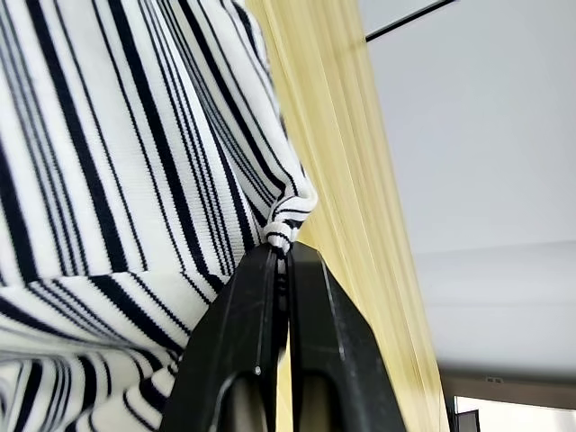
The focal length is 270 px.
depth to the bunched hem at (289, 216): 8.9 centimetres
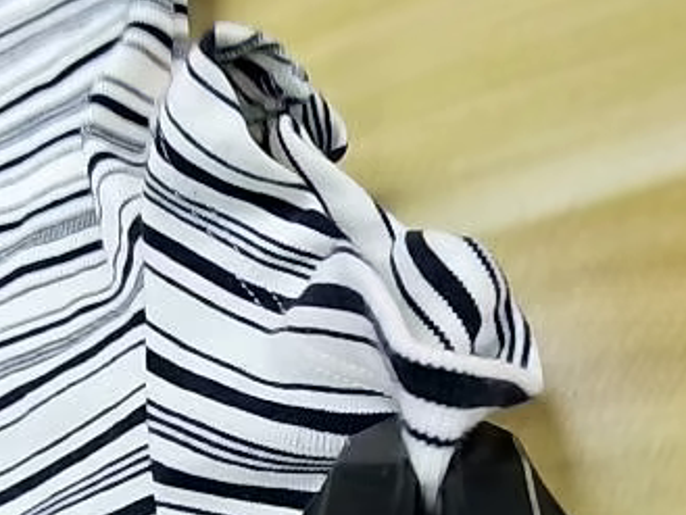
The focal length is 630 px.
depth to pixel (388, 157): 13.9 centimetres
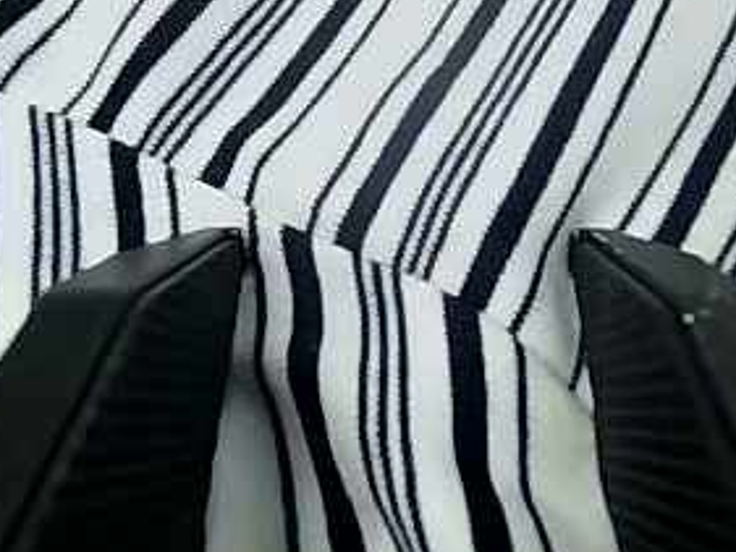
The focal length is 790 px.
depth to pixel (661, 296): 7.1 centimetres
